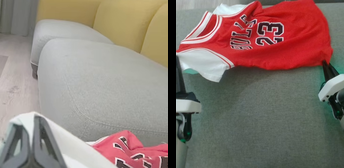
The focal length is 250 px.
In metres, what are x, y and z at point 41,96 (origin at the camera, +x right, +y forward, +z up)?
(-0.184, 1.045, -0.054)

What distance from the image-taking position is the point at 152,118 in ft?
1.964

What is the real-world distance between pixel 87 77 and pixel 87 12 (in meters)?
2.034

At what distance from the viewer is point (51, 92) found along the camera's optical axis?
83.2 cm

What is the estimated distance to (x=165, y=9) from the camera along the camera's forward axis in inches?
59.08

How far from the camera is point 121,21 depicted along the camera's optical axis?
198.3 cm

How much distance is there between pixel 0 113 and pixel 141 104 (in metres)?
0.747

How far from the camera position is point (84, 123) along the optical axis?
0.559 meters

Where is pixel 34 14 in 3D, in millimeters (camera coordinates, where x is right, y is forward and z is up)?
(-680, 3383, 963)

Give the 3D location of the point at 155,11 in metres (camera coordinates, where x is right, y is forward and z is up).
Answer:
(0.416, 1.626, 0.431)

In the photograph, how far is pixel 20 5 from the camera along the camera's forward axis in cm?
330.7

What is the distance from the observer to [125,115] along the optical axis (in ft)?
1.914

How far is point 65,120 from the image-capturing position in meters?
0.602

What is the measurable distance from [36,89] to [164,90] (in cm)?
96.2

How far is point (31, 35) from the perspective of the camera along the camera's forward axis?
3.435 meters
